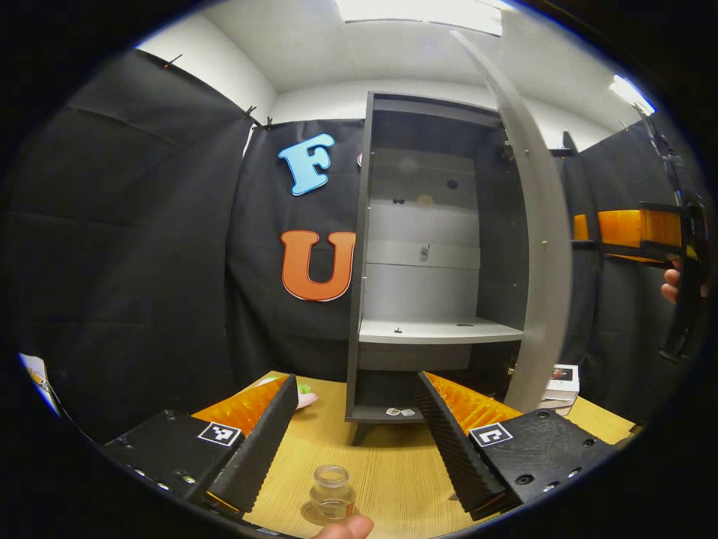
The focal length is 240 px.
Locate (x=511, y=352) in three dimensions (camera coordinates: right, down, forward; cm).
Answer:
(31.9, 19.9, 40.2)

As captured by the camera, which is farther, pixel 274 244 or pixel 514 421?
pixel 274 244

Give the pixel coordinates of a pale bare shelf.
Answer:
[437,331]

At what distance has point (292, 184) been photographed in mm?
884

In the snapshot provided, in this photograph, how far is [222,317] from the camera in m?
0.844

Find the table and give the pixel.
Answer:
(396, 471)

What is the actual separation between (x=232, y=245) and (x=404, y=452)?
96.8 centimetres

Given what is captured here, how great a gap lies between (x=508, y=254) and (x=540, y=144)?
0.947 feet

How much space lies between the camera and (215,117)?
63.4 centimetres

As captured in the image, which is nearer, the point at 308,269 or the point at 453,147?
the point at 453,147

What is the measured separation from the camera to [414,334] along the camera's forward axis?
1.331 ft

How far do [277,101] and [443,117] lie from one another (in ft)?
4.661

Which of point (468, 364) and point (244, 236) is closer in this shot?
point (468, 364)

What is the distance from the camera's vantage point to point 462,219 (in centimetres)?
63.7

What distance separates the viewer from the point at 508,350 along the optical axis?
0.417 metres

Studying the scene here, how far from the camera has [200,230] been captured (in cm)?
73.2

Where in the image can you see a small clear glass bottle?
(330, 494)

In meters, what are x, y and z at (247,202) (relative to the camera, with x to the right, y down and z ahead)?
(-0.457, -0.311, 0.868)

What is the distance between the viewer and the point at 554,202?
29.1 centimetres

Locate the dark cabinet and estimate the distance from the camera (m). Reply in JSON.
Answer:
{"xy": [360, 263], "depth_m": 0.392}

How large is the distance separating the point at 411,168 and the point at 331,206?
1.138ft
